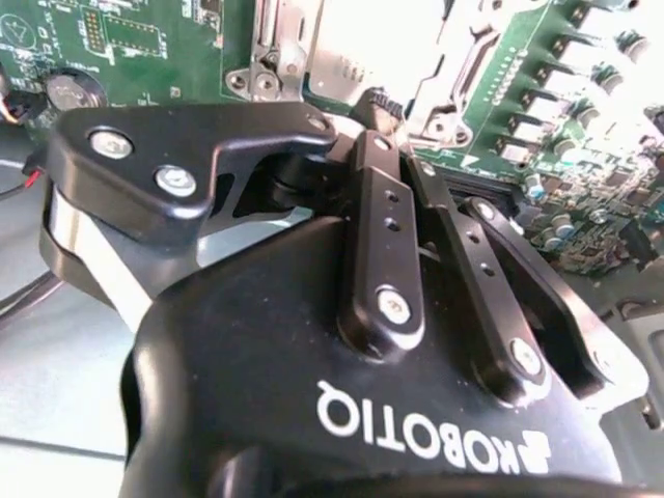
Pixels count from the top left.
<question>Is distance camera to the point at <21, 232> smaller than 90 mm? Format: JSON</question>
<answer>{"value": false}</answer>
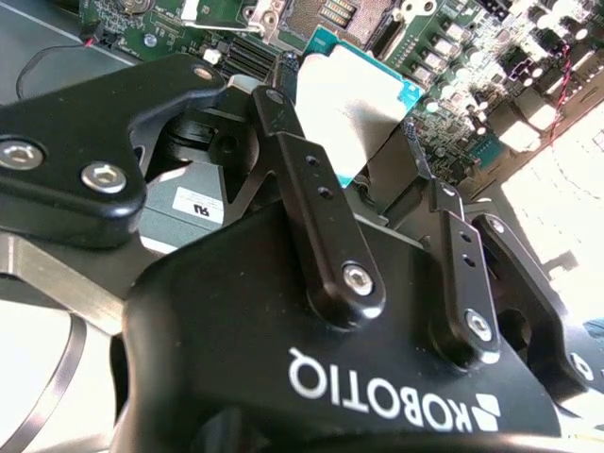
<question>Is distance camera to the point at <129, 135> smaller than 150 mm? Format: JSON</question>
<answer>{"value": true}</answer>
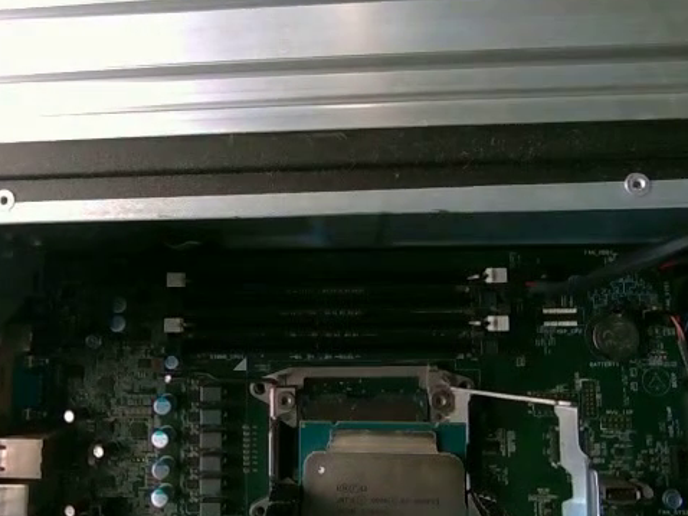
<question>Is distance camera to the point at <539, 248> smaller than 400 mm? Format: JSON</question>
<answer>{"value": true}</answer>
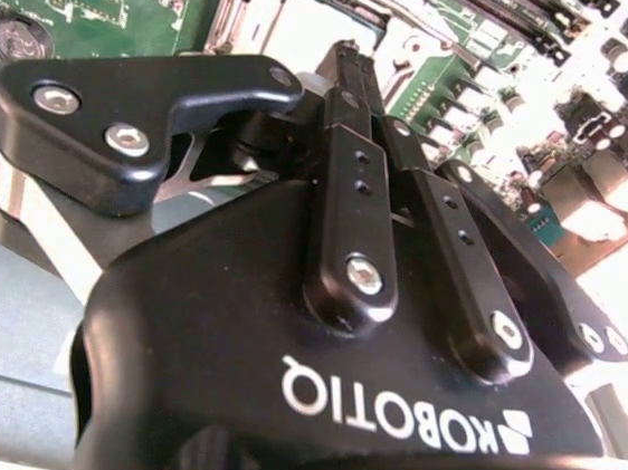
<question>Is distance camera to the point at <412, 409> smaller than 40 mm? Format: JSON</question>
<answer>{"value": false}</answer>
